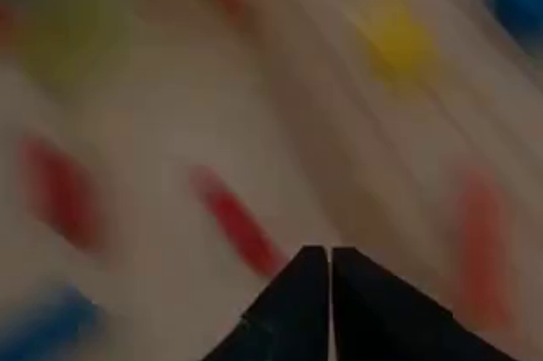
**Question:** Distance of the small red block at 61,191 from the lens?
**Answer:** 33.1 cm

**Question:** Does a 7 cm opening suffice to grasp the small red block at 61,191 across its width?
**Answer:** yep

